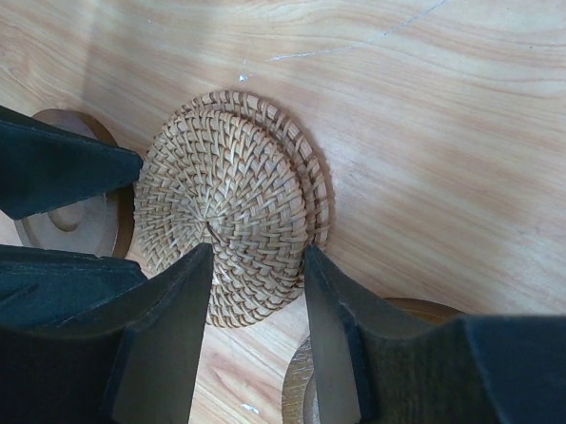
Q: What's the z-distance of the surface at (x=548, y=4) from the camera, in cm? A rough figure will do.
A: 11
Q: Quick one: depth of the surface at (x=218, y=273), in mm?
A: 170
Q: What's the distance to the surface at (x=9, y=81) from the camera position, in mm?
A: 246
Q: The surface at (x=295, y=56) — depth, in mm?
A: 152
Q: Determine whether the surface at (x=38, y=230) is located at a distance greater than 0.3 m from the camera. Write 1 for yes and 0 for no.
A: 0
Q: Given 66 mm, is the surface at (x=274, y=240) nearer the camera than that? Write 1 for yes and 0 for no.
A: 0
